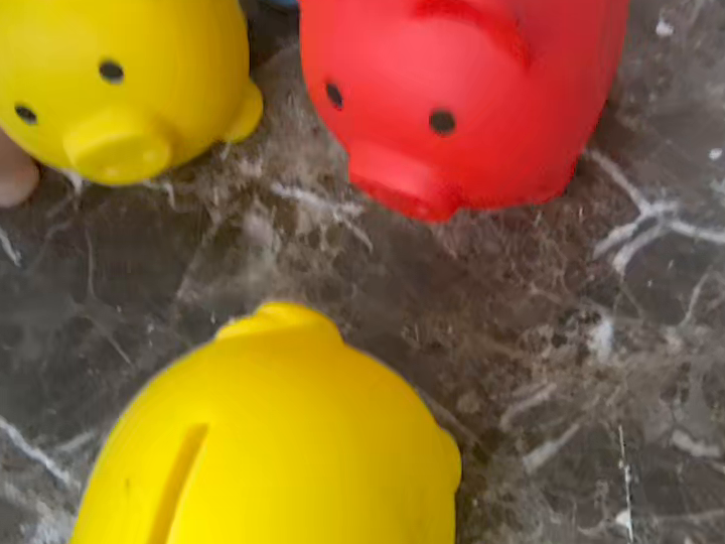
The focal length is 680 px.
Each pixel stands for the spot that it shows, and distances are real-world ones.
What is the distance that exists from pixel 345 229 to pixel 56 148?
0.11 meters

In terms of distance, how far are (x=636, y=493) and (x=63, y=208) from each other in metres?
0.29

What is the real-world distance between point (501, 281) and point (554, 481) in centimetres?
7.2

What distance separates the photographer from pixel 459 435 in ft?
0.79

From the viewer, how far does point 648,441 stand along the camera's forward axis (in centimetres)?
21.1

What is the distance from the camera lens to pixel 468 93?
0.19m

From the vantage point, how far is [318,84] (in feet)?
0.71

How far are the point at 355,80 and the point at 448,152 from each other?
0.106ft

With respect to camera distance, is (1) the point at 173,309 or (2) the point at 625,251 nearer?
(2) the point at 625,251

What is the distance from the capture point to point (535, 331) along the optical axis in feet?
0.79

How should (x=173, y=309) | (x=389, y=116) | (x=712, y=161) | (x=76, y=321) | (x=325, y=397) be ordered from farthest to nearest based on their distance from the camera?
(x=76, y=321) > (x=173, y=309) > (x=712, y=161) > (x=389, y=116) > (x=325, y=397)

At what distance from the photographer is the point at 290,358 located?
7.11 inches

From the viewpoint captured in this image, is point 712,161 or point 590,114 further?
point 712,161

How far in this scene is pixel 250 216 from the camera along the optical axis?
0.31 metres

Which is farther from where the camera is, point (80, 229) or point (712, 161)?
point (80, 229)

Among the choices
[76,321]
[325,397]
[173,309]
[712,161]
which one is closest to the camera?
[325,397]

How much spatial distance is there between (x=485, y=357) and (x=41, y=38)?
0.18m

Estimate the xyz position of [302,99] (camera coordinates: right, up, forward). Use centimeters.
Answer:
(-2.4, 7.3, 32.4)

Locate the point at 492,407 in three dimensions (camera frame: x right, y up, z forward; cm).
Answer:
(4.8, -4.6, 23.9)

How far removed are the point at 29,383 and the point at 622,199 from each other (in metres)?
0.27

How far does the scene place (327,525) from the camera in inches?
6.15

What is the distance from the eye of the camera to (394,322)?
267mm

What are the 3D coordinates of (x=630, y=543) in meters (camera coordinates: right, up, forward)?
(0.087, -0.082, 0.203)
